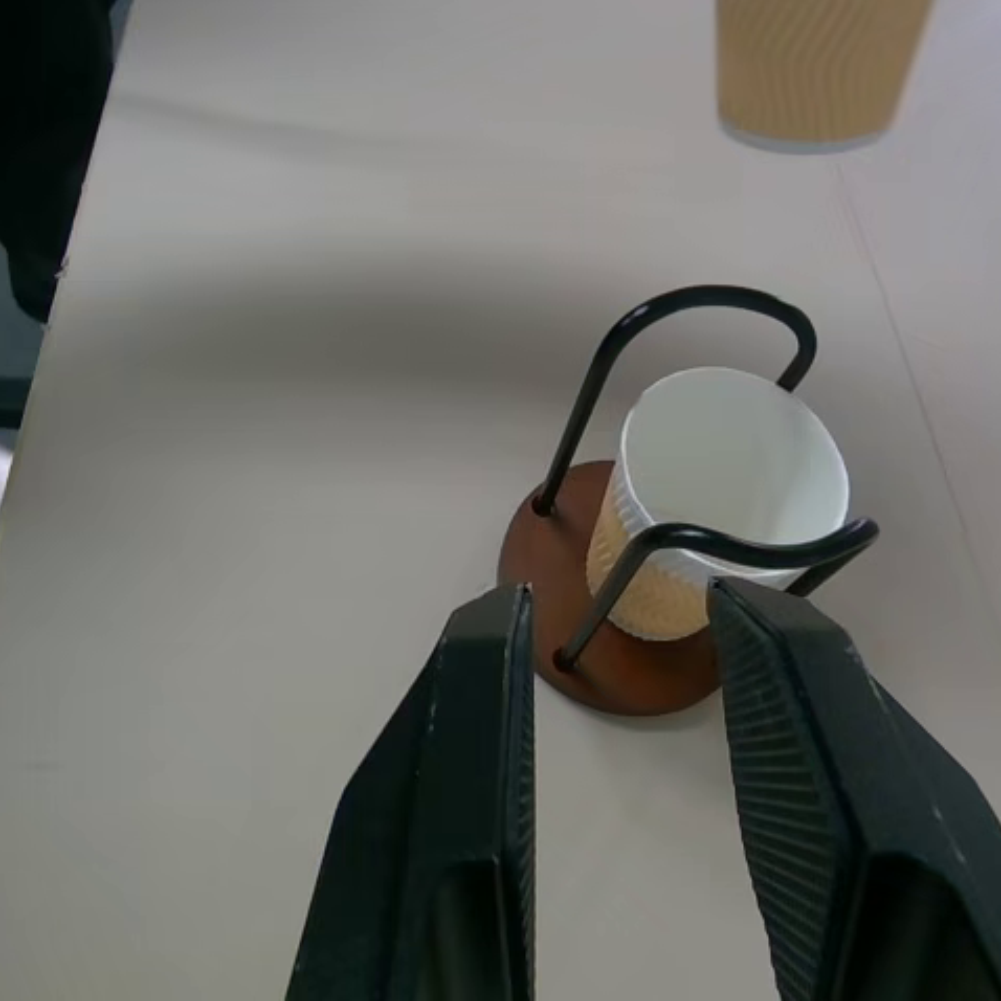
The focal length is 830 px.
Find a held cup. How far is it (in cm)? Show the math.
Pixel: (819, 72)
Endpoints: (717, 74), (909, 74)
Size in the image = 909 − 717 = 192 px
True size ≈ 5.6 cm
Distance = focal length × true size ÷ size in the image = 830 × 5.6 ÷ 192 = 24.2 cm
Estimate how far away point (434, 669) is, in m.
0.079
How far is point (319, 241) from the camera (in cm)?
37.9
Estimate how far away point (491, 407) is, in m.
0.353
